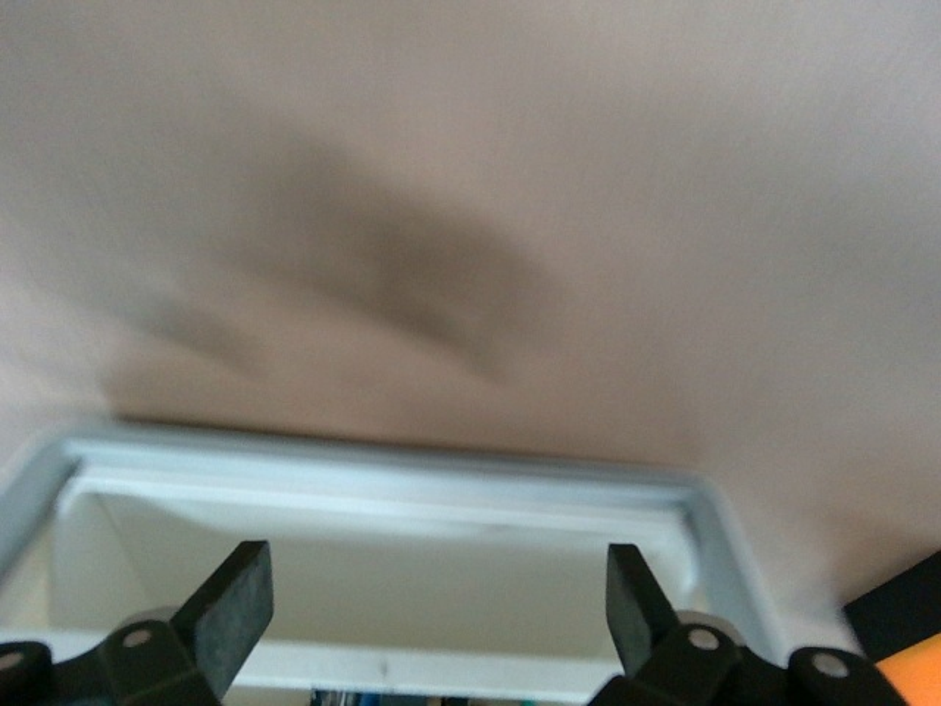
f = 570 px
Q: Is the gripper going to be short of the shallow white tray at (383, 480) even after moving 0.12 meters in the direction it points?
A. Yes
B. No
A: B
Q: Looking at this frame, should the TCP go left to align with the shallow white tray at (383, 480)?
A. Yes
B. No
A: A
